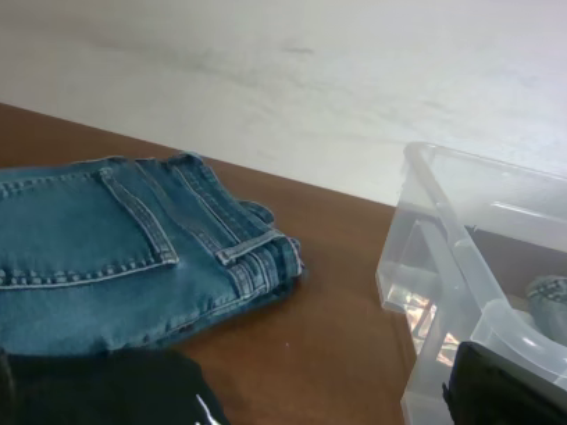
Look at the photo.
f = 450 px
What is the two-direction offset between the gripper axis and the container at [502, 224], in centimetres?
Right by 25.2 cm, down by 12.7 cm
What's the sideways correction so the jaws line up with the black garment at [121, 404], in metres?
Left by 0.062 m
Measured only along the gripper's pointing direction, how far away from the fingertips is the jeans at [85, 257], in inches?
~7.6 in
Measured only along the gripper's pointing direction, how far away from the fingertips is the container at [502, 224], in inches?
~12.1 in
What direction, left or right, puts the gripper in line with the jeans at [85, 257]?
Left
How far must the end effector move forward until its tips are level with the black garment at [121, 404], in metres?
~0.102 m
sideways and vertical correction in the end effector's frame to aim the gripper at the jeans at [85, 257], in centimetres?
Left by 10.4 cm, down by 9.4 cm
